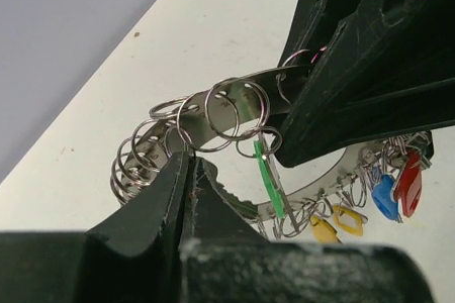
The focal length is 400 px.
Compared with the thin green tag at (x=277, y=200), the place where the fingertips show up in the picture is higher.
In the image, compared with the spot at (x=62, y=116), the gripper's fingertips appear lower.
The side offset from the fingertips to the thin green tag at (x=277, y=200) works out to 4 cm right.
